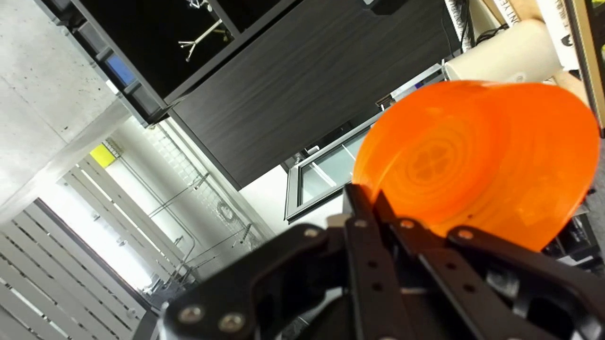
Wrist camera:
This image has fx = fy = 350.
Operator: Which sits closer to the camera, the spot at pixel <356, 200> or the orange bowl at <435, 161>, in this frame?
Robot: The closer one is the spot at pixel <356, 200>.
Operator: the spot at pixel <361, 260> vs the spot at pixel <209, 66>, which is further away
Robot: The spot at pixel <209, 66> is more distant.
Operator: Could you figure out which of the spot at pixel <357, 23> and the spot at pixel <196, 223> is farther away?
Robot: The spot at pixel <196, 223> sits farther back.
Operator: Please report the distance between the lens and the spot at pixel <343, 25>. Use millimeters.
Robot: Estimated at 1039 millimetres.
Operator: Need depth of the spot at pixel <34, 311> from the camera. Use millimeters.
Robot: It's 2746 millimetres away.
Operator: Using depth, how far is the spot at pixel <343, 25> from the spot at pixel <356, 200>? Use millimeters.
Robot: 1003 millimetres
